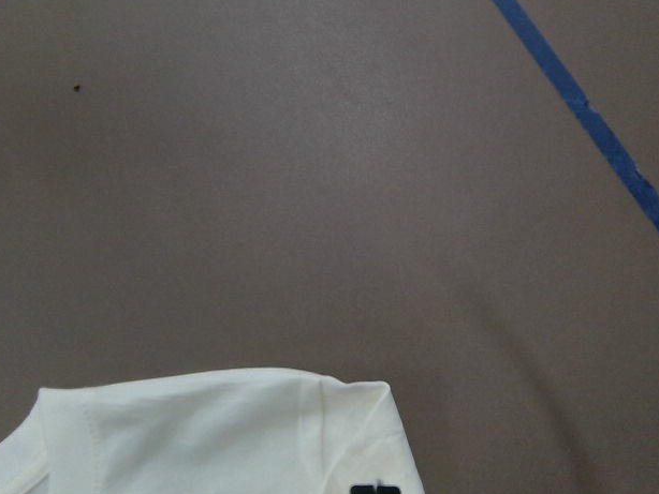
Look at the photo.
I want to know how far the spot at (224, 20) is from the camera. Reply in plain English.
Looks like 26.7 cm.
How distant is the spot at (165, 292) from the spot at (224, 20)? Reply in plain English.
Estimated: 14.7 cm.
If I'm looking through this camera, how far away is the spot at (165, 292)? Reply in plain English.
About 24.2 cm.
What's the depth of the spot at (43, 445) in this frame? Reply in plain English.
It's roughly 23.0 cm from the lens.
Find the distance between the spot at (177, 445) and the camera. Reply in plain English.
About 22.2 cm from the camera.
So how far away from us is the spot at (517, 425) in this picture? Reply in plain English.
I'd say 21.5 cm.
